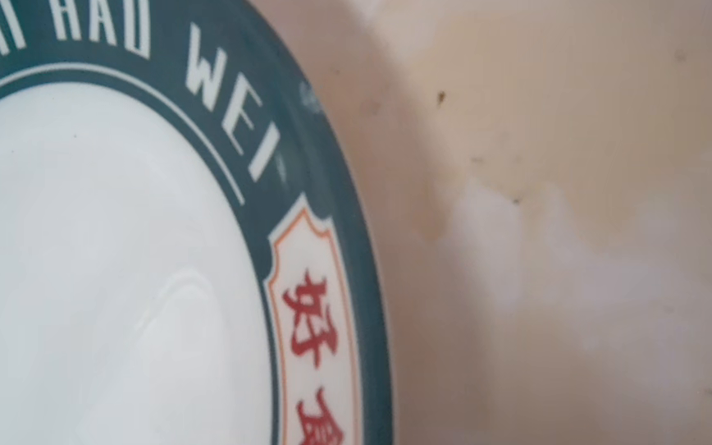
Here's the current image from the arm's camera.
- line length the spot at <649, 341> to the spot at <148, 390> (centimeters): 9.3
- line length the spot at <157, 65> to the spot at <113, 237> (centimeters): 3.7
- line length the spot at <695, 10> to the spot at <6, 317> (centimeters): 15.4
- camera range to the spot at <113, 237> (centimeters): 12.0
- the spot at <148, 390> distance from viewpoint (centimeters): 11.1
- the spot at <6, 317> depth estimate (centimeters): 12.9
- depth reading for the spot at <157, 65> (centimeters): 11.5
